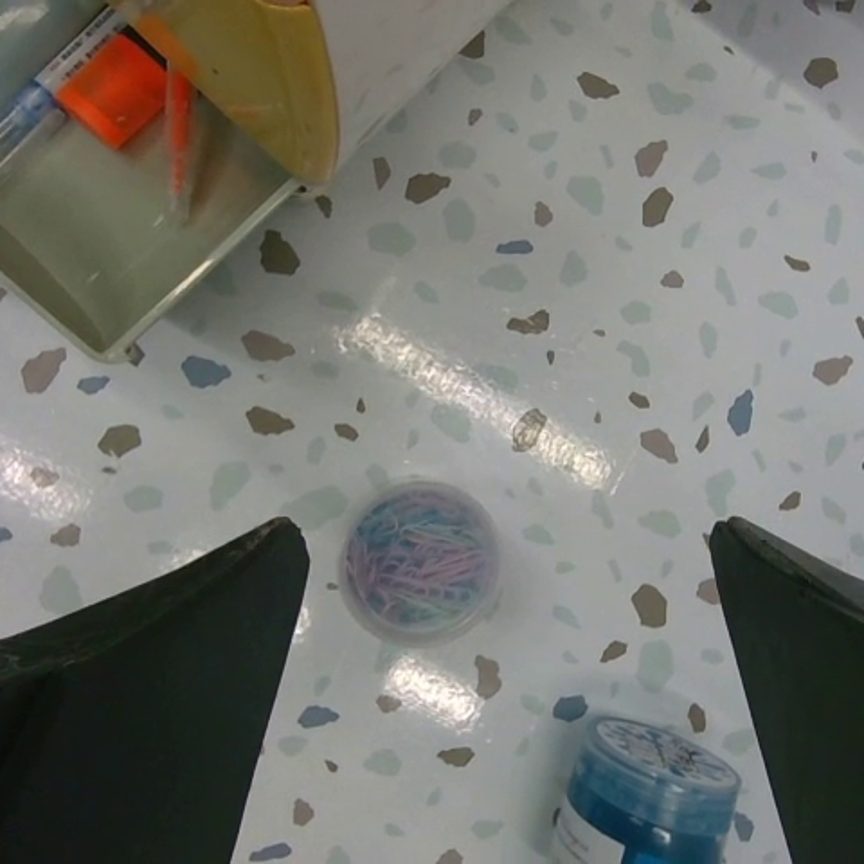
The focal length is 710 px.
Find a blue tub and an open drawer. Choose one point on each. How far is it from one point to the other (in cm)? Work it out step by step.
Blue tub: at (652, 801), depth ≈ 26.0 cm
Open drawer: at (85, 180), depth ≈ 25.5 cm
Difference in the image plane ≈ 30.8 cm
Depth difference = 26.0 - 25.5 = 0.5 cm
Total distance = √(difference in the image plane² + depth difference²) = √(30.8² + 0.5²) = 30.8 cm
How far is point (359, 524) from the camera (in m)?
0.27
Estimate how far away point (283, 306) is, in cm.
29.2
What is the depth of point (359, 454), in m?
0.30
